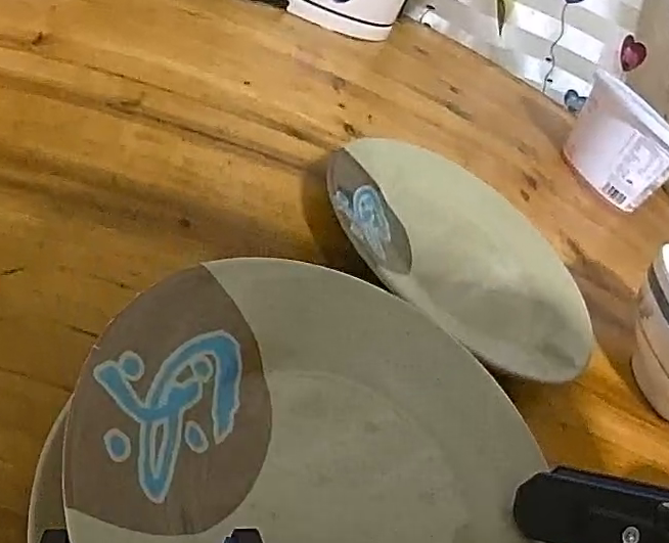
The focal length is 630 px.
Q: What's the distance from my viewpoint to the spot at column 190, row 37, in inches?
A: about 14.2 inches
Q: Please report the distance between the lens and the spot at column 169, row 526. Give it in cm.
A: about 11.9 centimetres
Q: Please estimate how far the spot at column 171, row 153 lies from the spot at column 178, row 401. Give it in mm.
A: about 150 millimetres
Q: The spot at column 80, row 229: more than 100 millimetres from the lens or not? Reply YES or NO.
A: YES
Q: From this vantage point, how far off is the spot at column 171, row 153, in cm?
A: about 26.3 centimetres
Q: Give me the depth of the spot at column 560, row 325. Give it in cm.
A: about 29.5 centimetres
